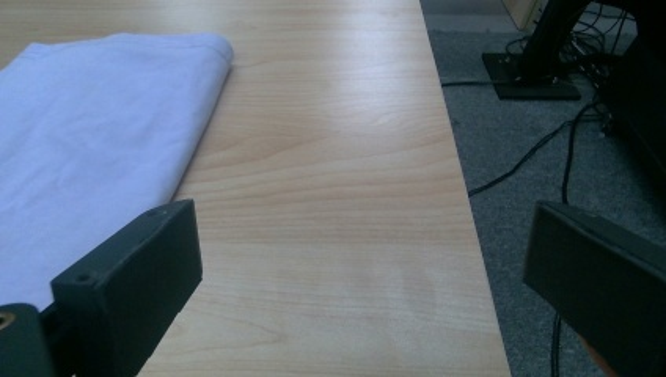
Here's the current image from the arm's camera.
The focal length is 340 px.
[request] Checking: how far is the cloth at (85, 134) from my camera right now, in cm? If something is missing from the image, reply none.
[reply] 22.2 cm
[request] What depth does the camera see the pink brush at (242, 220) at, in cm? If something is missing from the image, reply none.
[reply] none
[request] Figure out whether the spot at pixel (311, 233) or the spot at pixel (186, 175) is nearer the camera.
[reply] the spot at pixel (311, 233)
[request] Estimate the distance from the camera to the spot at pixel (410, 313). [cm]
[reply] 16.5 cm
